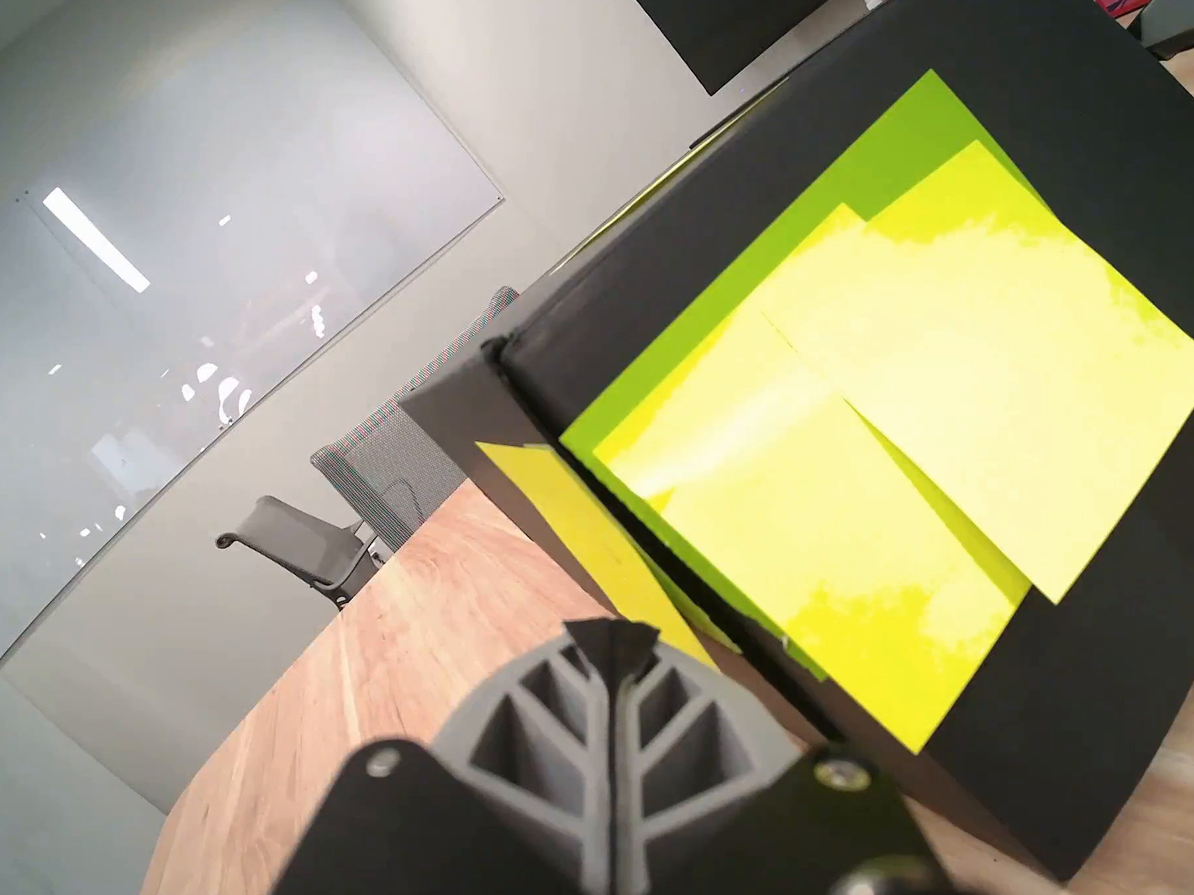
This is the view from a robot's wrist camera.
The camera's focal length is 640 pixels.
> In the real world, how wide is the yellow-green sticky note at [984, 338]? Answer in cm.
It measures about 7.5 cm.
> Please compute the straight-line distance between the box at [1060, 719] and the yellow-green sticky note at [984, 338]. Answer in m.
Just about 0.075 m.
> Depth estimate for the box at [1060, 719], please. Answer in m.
Maybe 0.111 m.
